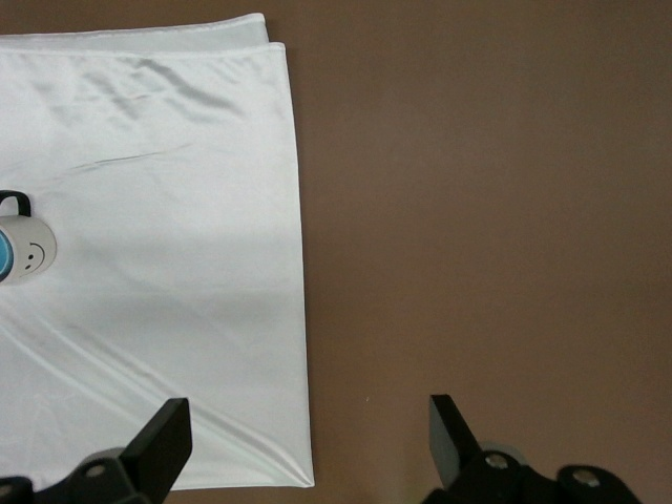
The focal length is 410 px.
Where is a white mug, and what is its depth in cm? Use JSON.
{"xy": [26, 238], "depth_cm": 54.3}
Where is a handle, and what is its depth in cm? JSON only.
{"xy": [22, 198], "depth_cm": 57.3}
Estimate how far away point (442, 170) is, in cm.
58.7
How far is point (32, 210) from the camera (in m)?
0.584
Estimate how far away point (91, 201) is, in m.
0.584
